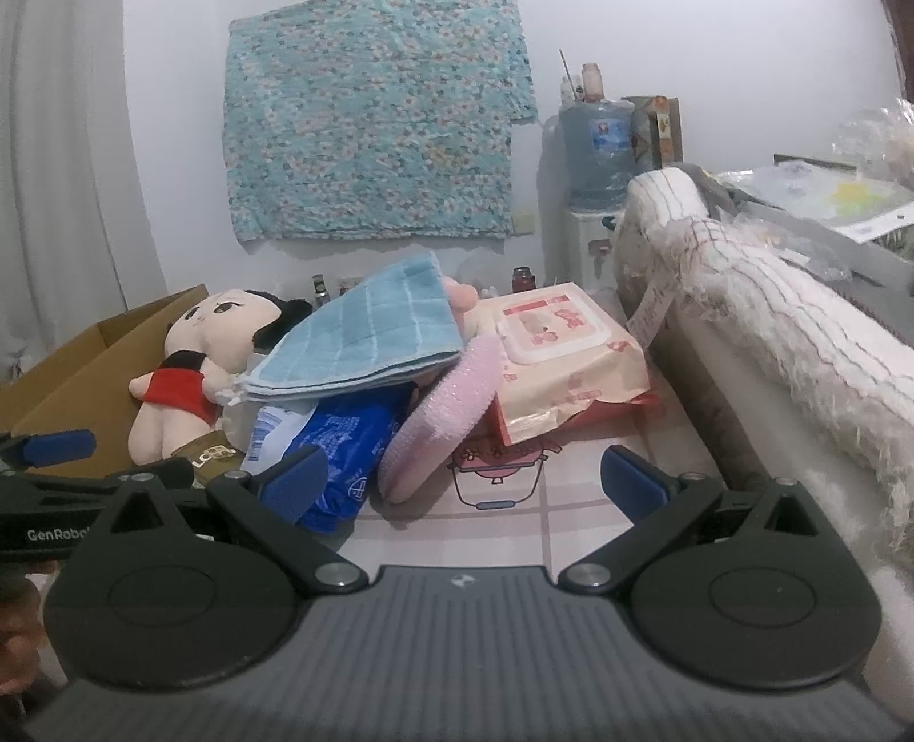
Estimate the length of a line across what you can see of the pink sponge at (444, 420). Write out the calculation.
Actual size ~ 3.2 cm
Edge pixels: (421, 402), (465, 437)
Apparent size = sqrt((465 - 421)**2 + (437 - 402)**2) = 56 px
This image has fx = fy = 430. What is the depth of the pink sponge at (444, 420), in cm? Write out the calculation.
Depth = focal length * actual size / apparent size = 430 * 3.2 / 56 = 24.6 cm
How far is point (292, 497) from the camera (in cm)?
10.0
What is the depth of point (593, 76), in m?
1.261
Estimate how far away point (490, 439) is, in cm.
30.7
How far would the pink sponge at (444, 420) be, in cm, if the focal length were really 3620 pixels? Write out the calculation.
Depth = focal length * actual size / apparent size = 3620 * 3.2 / 56 = 206.9 cm
